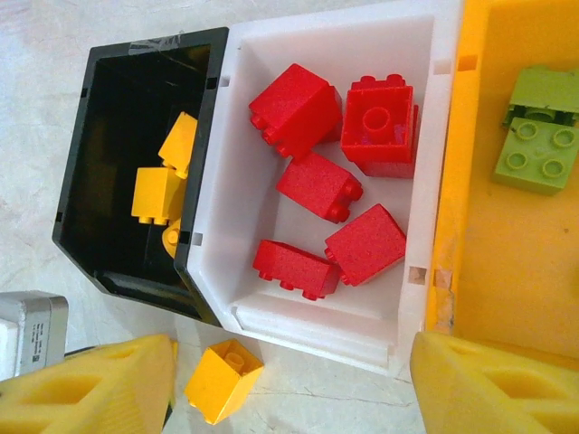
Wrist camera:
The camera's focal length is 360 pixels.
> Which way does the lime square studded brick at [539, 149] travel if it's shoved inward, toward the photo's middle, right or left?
left
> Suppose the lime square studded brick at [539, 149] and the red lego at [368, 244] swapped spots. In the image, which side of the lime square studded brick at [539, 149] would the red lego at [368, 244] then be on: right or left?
right
